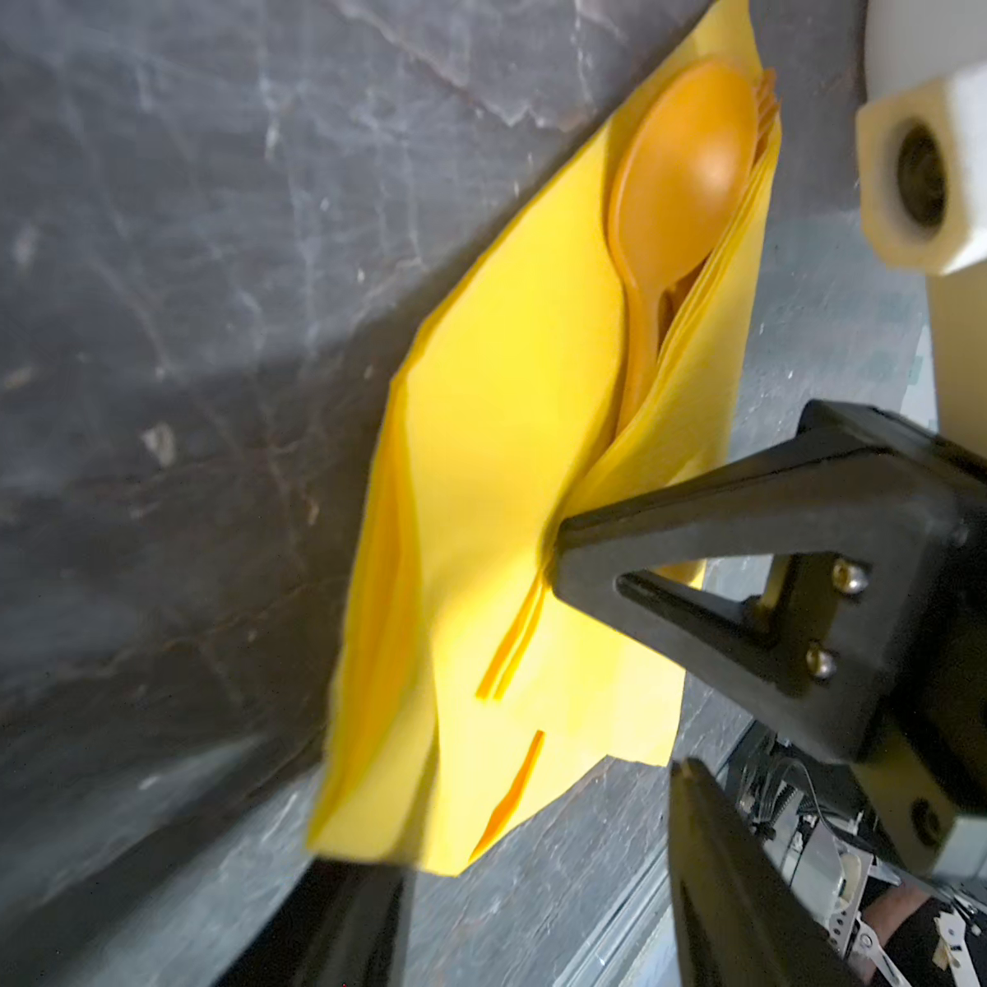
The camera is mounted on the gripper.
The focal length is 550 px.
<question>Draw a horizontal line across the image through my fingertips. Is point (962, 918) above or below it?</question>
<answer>below</answer>
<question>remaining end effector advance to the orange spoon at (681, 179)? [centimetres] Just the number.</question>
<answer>7.7</answer>
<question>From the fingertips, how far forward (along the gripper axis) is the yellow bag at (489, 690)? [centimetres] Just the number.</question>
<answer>3.4</answer>
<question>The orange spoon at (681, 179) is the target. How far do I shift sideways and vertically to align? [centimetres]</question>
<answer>3.3 right / 8.8 up</answer>
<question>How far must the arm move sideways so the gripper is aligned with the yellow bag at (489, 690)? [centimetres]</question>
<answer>1.1 left</answer>
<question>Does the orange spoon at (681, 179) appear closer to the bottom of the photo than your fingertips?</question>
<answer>no</answer>
